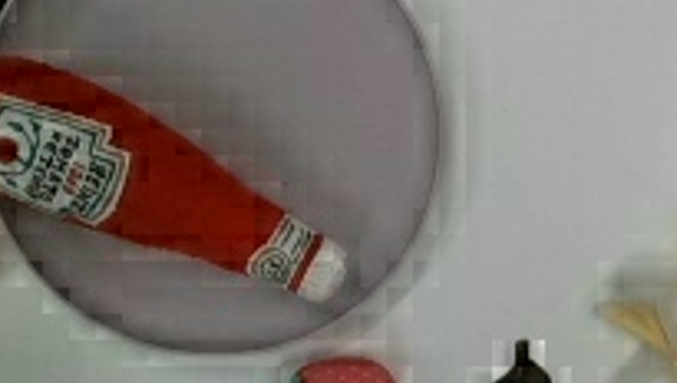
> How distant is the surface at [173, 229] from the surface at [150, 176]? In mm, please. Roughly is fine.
It's about 29 mm.
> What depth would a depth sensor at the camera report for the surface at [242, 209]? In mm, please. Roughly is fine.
The depth is 530 mm.
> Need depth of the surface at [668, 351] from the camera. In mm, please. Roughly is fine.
Around 548 mm.
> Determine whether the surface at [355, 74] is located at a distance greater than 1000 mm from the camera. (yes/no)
No
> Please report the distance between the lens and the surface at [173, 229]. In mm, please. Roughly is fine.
Roughly 525 mm from the viewpoint.
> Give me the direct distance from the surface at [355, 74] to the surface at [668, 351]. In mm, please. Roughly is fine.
Around 235 mm, point to point.
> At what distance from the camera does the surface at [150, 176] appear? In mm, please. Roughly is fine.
Roughly 519 mm.
